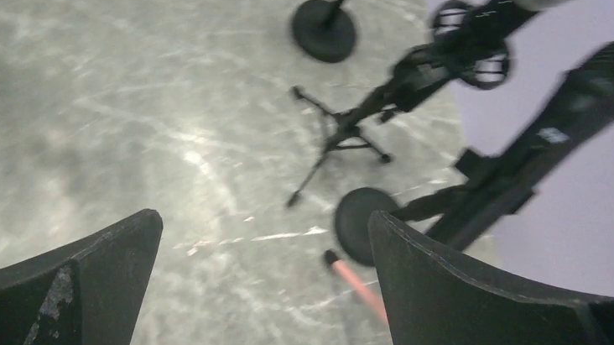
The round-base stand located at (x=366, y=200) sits 50.5 cm from the camera.
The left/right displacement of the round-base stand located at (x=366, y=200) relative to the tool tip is 13.1 cm right.
